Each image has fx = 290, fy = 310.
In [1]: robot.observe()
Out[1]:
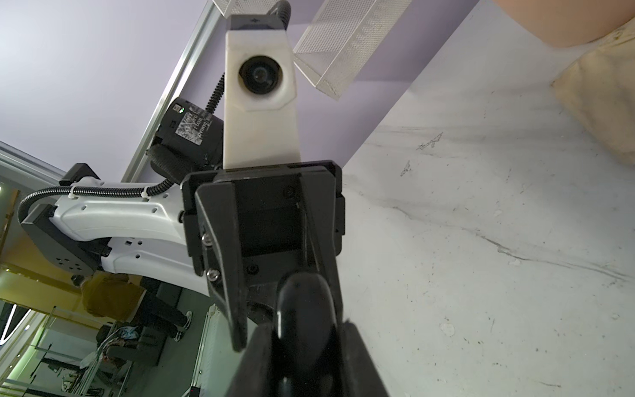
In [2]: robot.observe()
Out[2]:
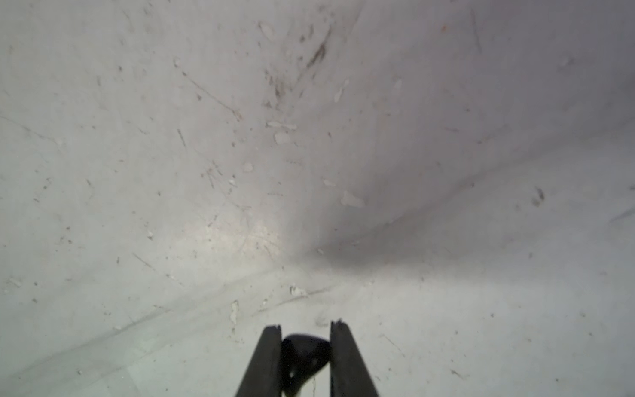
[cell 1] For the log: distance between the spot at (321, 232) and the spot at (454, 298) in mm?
258 mm.

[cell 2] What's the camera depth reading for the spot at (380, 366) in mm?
142 mm.

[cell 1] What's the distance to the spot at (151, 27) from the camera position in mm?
514 mm.

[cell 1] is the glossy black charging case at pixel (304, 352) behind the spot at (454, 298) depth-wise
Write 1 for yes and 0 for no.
0

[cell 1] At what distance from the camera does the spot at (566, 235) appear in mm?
275 mm.

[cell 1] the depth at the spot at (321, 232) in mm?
141 mm.

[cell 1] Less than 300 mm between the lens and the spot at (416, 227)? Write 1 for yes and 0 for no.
0

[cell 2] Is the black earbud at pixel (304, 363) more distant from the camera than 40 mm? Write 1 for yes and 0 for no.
1

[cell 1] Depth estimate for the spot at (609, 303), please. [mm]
236 mm.

